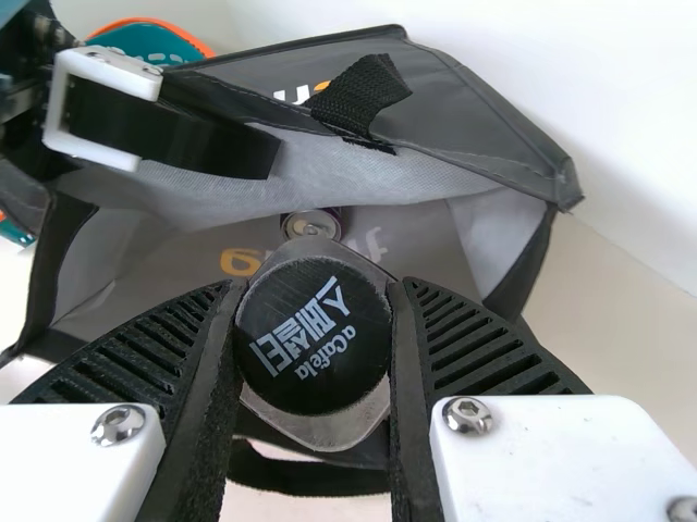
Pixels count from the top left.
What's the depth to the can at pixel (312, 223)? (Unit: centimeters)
approx. 38.5 centimetres
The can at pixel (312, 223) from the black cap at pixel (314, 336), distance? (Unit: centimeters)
approx. 29.2 centimetres
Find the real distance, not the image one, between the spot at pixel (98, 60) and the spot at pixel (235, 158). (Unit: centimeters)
approx. 6.4 centimetres
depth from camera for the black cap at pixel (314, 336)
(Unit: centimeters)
approx. 9.9 centimetres
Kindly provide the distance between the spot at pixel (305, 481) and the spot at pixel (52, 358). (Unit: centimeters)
approx. 23.1 centimetres
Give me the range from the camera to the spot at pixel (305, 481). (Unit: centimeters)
approx. 34.6 centimetres
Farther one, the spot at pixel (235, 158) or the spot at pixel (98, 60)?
the spot at pixel (235, 158)
